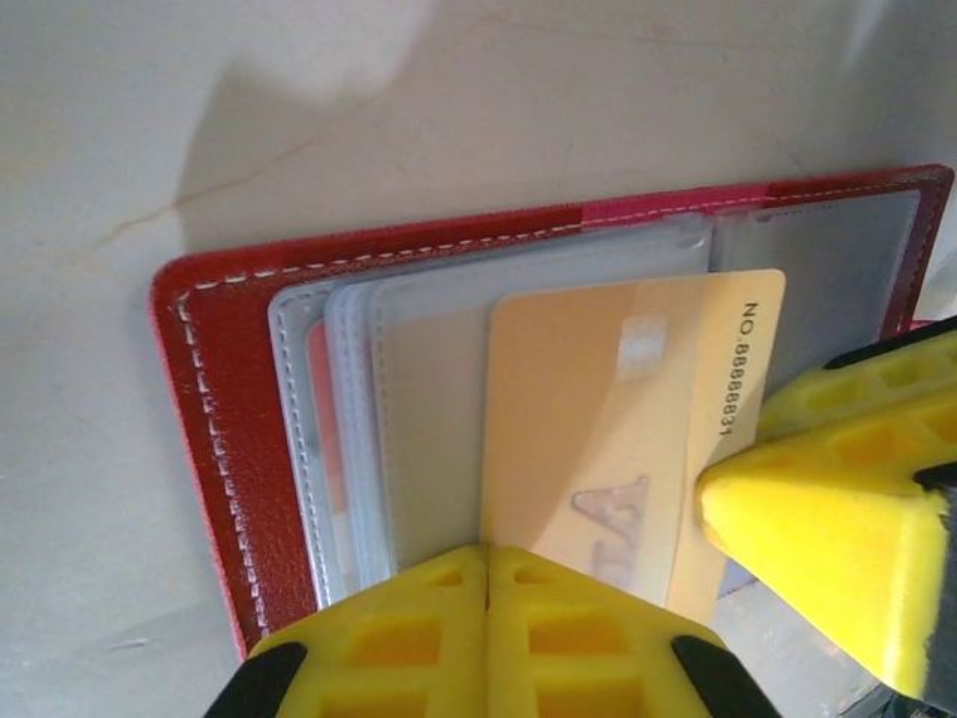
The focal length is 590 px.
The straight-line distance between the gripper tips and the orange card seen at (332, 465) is 0.031 m.
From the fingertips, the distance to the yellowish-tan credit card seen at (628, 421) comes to 0.034 m.
